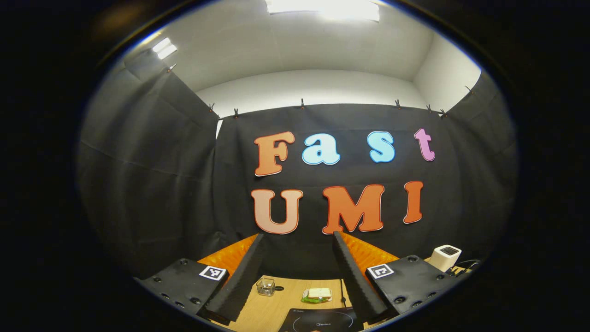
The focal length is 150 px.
Work out how far point (411, 188) is from point (198, 161). Give it in mm. Tell me briefly.
Roughly 1219 millimetres in a straight line.
Which is farther out, point (259, 128) or point (345, 210)? Tell me briefly.
Point (259, 128) lies farther out.
What distance separates point (194, 181) from the camera in mm? Tell me briefly.
The depth is 636 millimetres.
Determine whether point (196, 86) or point (198, 161) is closer to the camera. Tell me briefly.
Point (198, 161) is nearer the lens.
If I'm looking through this camera, how far away is point (271, 75) in mm? Tell me briefly.
It's about 1938 millimetres away.
Is point (411, 188) more distant from the camera than 400 millimetres? Reply YES or NO.
YES
